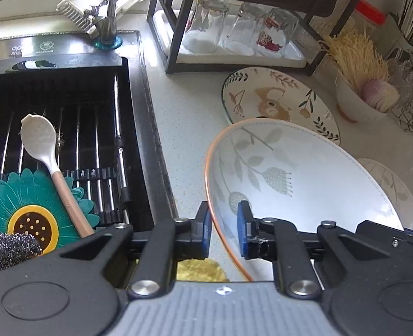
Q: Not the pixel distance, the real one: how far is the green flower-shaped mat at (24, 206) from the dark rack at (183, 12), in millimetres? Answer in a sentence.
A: The segment joining the green flower-shaped mat at (24, 206) and the dark rack at (183, 12) has a length of 312 millimetres.
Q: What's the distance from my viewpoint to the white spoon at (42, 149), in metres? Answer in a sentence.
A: The white spoon at (42, 149) lies at roughly 0.311 metres from the camera.
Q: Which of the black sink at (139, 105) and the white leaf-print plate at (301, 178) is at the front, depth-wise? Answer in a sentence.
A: Of the black sink at (139, 105) and the white leaf-print plate at (301, 178), nearest the camera position is the white leaf-print plate.
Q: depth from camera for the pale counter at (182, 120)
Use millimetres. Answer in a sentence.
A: In camera coordinates, the pale counter at (182, 120) has a depth of 329 millimetres.
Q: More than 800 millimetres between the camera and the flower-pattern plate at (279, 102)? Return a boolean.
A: false
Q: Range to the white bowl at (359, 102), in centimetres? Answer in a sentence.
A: The range from the camera to the white bowl at (359, 102) is 37.3 centimetres.
